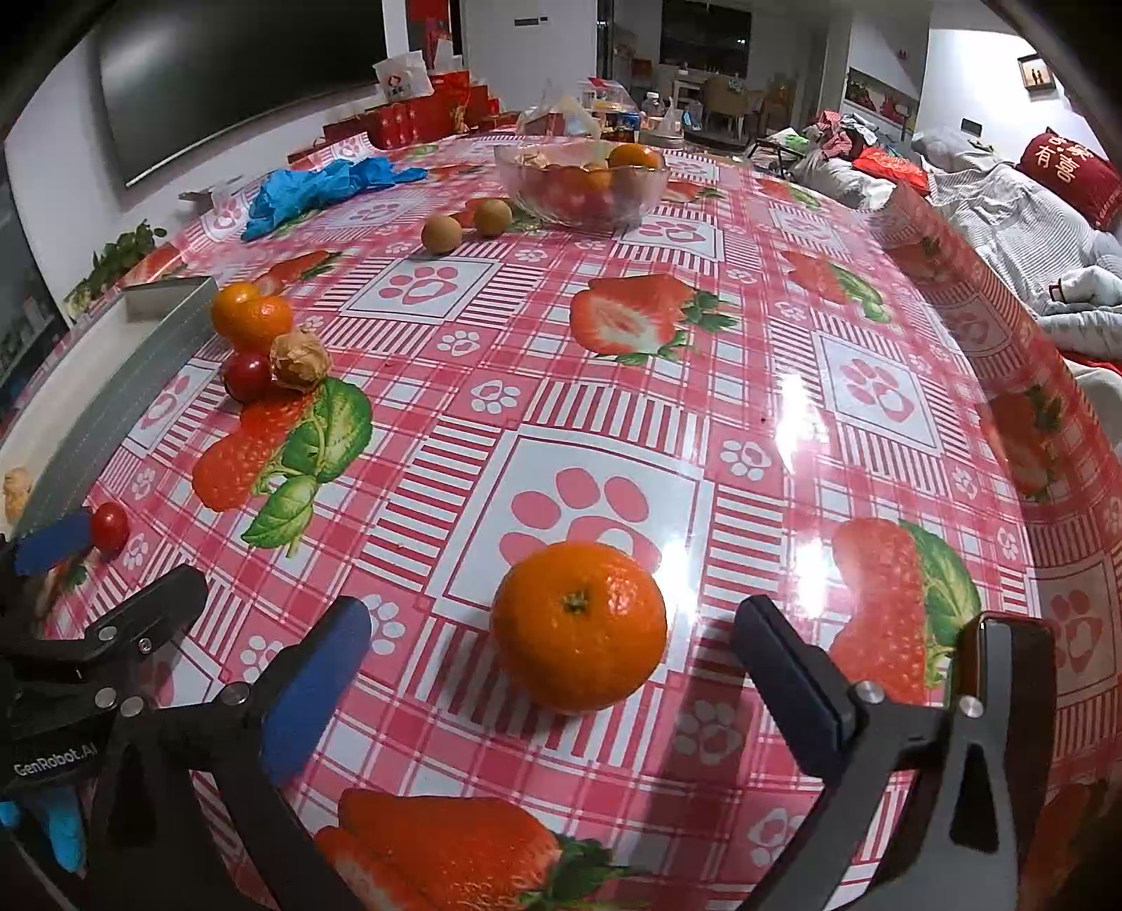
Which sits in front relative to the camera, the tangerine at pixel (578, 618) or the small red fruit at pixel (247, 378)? The closer one is the tangerine.
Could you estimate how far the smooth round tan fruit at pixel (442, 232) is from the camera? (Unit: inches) Roughly 8.9 in from the viewpoint.
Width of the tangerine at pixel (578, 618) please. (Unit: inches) Maybe 1.4 in.
